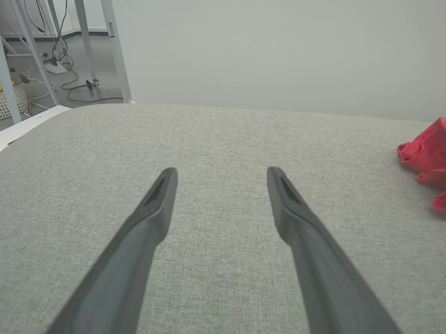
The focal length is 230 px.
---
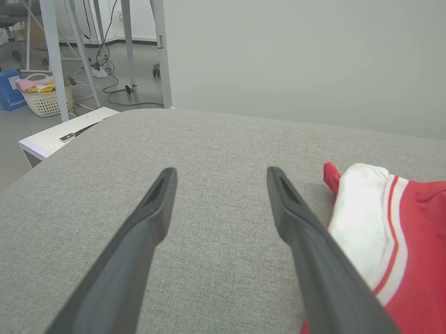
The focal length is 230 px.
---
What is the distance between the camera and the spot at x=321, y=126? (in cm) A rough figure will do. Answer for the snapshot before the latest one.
35 centimetres
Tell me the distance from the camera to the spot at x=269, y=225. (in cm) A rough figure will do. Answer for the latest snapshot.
23 centimetres
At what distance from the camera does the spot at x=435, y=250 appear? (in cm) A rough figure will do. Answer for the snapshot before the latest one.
19 centimetres
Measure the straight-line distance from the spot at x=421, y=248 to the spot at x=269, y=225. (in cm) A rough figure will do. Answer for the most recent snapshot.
12 centimetres
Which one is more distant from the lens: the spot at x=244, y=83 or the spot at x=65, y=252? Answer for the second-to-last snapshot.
The spot at x=244, y=83
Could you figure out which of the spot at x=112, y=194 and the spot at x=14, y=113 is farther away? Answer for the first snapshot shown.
The spot at x=14, y=113
